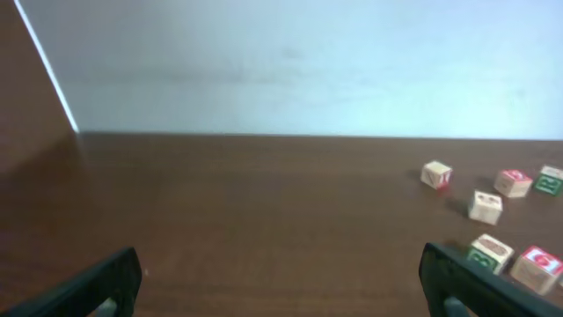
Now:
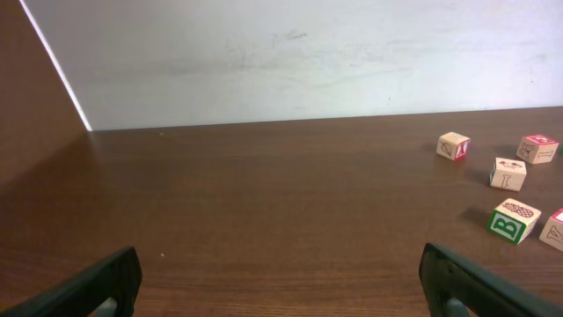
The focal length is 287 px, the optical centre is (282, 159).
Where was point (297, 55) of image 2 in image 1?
[293, 73]
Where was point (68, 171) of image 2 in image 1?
[52, 173]
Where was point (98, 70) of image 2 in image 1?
[91, 71]
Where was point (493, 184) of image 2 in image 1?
[471, 216]
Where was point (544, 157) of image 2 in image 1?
[518, 192]
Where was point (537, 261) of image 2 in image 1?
hidden
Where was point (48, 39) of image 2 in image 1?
[40, 35]
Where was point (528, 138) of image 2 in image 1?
[505, 173]
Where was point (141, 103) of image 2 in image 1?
[132, 107]
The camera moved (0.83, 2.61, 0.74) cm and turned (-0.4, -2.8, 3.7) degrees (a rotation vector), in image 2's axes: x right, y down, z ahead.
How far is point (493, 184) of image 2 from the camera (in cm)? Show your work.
In image 1: (471, 216)
Lens distortion: small
Without the rotation = (471, 216) rotated by (0.4, 2.8, -3.7) degrees = (495, 203)
Parallax in y = 203 - 184 = 19 px
Pixels from centre = 203 - 159 = 44 px
Depth = (focal length · move down - pixels from centre · move ahead) / parallax = (287 · 2.61 - 44 · 0.74) / 19 = (749.07 - 32.56) / 19 = 716.51 / 19 = 37.7 cm
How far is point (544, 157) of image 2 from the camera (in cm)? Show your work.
In image 1: (518, 192)
Lens distortion: small
Without the rotation = (518, 192) rotated by (0.4, 2.8, -3.7) degrees = (544, 175)
Parallax in y = 175 - 157 = 18 px
Pixels from centre = 175 - 159 = 16 px
Depth = (focal length · move down - pixels from centre · move ahead) / parallax = (287 · 2.61 - 16 · 0.74) / 18 = (749.07 - 11.84) / 18 = 737.23 / 18 = 41.0 cm
